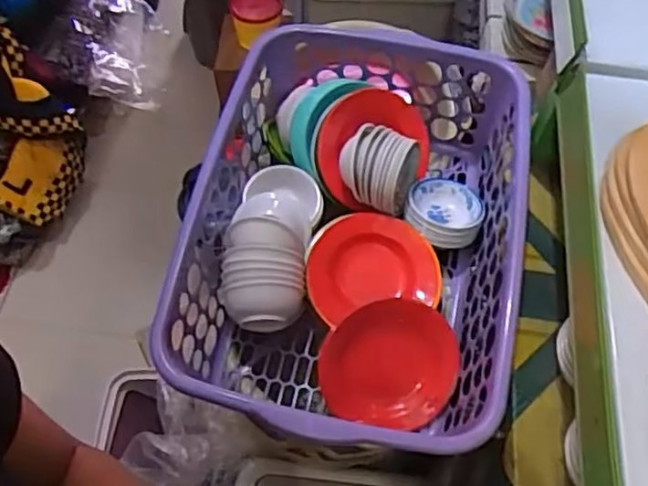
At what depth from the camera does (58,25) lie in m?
1.693

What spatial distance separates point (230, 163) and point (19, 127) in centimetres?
90.6

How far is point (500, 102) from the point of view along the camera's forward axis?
77.9 cm

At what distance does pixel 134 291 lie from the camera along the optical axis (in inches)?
63.30

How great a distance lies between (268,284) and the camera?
67.4 cm

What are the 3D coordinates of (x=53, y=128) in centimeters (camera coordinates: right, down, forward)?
(-59.1, -25.0, 147.1)

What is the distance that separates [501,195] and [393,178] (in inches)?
4.60

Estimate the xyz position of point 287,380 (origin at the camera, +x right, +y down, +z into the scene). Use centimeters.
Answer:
(-3.8, 14.6, 71.4)

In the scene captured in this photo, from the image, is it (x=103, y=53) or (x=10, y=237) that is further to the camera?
(x=103, y=53)

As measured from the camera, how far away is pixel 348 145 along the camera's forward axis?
0.755m

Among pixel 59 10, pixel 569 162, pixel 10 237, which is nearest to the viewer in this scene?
pixel 569 162

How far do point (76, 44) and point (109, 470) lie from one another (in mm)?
1444

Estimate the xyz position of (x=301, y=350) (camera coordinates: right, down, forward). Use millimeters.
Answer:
(-25, 118, 739)

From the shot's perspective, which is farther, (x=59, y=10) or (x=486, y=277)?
(x=59, y=10)

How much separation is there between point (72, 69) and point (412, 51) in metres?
1.155

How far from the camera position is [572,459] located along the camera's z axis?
1.795ft

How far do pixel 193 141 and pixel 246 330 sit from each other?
128.3cm

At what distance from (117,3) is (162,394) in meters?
1.167

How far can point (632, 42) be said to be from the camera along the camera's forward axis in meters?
0.714

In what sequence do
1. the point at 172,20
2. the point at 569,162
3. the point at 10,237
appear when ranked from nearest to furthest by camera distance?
the point at 569,162
the point at 10,237
the point at 172,20

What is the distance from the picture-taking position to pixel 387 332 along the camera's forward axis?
26.75 inches

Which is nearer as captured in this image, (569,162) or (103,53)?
(569,162)

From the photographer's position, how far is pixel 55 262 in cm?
159.2
